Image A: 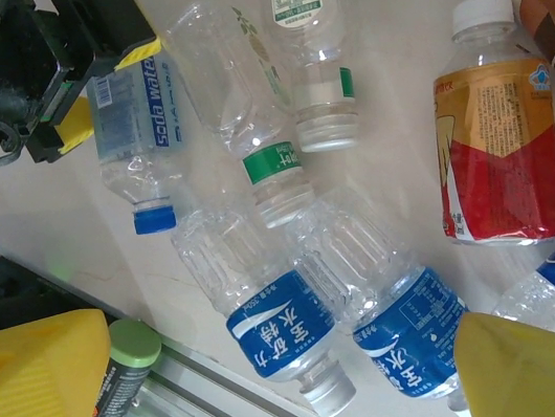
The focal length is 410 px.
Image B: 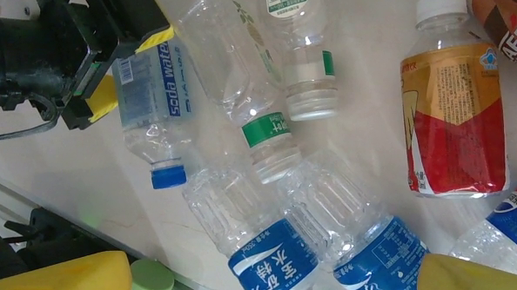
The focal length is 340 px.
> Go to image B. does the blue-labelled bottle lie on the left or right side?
Left
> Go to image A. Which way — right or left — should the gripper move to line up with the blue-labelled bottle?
Left
